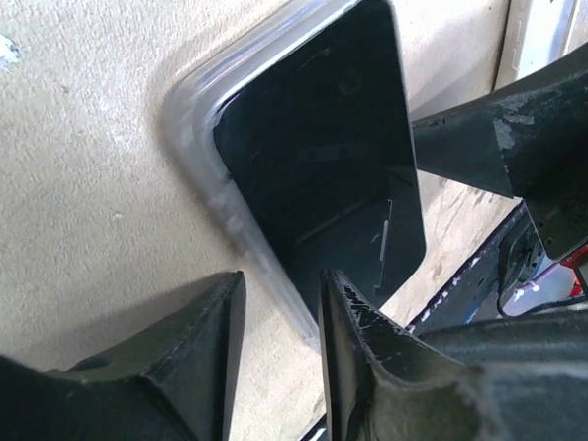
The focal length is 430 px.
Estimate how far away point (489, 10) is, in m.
0.213
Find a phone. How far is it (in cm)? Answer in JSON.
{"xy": [285, 119], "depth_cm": 11.8}
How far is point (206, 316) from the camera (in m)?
0.097
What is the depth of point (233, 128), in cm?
10.8
